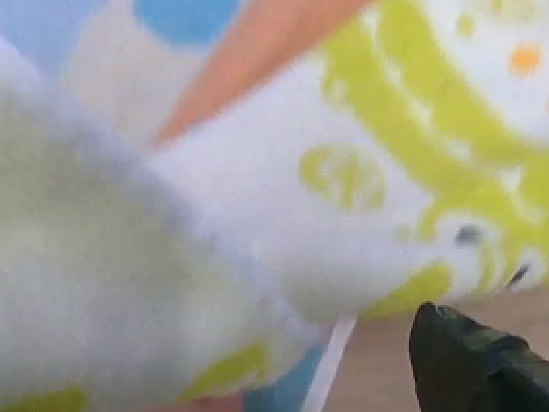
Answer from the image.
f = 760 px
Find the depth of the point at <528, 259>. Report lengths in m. 0.270 m
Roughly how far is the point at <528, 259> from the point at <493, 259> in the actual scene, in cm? 1.2 cm
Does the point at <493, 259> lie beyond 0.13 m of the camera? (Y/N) Y
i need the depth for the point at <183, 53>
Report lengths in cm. 30.5 cm
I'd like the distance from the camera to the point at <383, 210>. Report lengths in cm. 27.8 cm
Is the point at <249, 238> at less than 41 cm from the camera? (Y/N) Y
